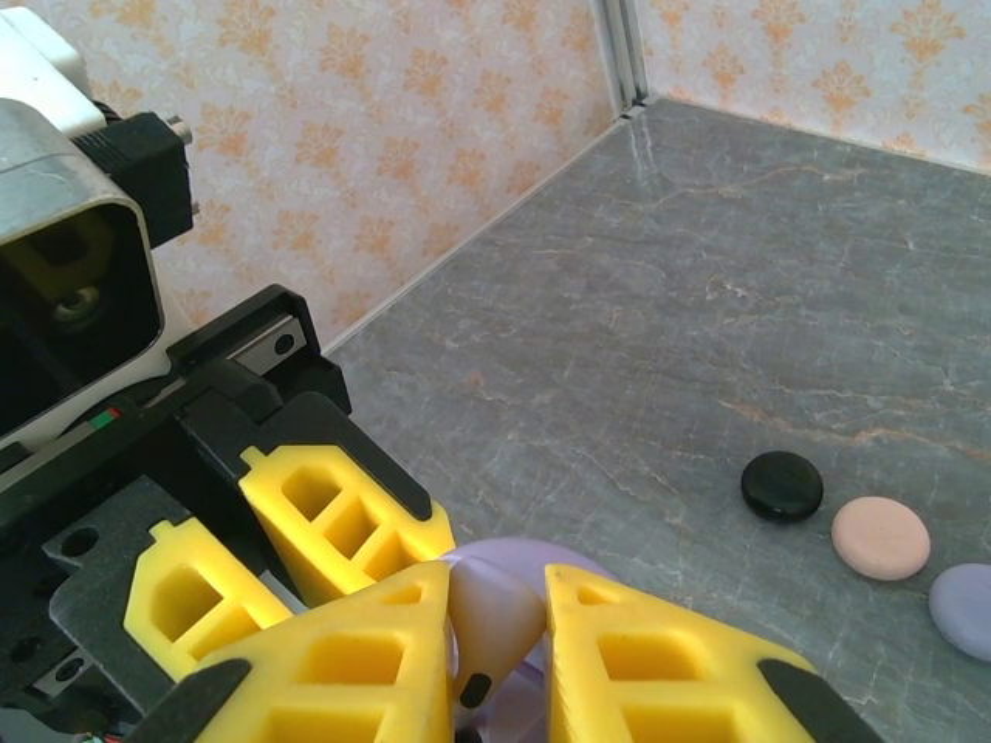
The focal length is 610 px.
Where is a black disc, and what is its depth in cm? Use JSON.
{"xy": [781, 483], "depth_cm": 38.6}
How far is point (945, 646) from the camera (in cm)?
32.2
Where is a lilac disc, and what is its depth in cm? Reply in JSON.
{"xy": [968, 609], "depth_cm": 31.4}
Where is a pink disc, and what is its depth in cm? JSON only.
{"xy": [880, 537], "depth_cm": 34.9}
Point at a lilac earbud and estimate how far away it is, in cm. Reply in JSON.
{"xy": [499, 616], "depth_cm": 8.5}
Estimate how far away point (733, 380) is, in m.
0.470
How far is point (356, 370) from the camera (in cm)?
63.1
